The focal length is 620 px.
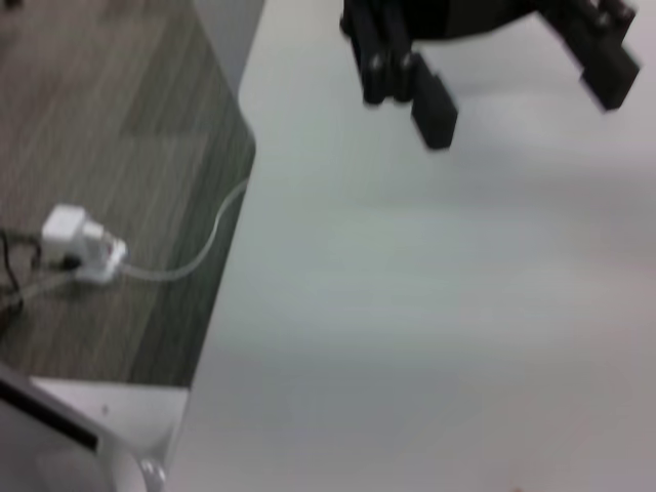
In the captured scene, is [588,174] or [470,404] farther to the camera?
[588,174]

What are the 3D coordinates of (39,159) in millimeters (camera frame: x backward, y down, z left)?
(-1633, -230, 769)

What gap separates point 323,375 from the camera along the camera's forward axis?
291mm

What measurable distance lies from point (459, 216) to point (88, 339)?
1110 millimetres

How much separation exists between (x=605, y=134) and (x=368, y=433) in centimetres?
20.7

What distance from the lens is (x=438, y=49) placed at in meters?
0.406

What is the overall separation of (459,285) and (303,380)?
0.089 meters

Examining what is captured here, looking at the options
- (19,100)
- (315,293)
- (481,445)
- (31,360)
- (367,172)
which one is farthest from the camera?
(19,100)

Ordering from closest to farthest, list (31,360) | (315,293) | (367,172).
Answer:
(315,293) < (367,172) < (31,360)

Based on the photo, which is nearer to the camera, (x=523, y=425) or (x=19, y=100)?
(x=523, y=425)

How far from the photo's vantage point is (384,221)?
0.335 m

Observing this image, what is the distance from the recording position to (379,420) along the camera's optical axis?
27.5 cm

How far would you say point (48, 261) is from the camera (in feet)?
4.598

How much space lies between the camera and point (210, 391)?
11.71 inches

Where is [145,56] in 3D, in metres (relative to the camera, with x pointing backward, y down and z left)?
(-1.817, -0.554, 0.551)

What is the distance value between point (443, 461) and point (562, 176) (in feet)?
0.538

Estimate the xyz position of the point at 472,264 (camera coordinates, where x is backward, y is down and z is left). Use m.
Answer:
(-0.311, 0.009, -0.069)

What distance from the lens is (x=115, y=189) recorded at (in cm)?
152.1

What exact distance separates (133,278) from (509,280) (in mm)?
1155

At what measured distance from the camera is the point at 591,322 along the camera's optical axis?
28.3cm

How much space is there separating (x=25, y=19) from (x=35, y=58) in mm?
230

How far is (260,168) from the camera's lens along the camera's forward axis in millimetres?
375

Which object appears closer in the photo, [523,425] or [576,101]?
[523,425]
